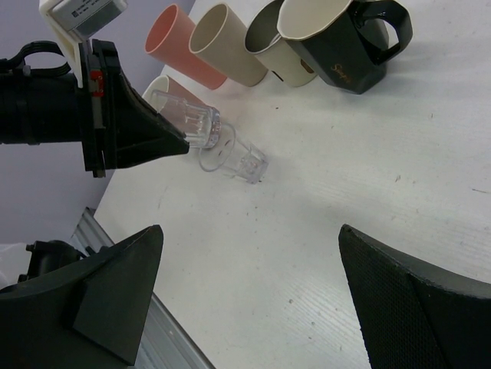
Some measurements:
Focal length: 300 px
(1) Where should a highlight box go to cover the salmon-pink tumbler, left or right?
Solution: left
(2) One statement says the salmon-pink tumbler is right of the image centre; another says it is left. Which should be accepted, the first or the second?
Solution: the second
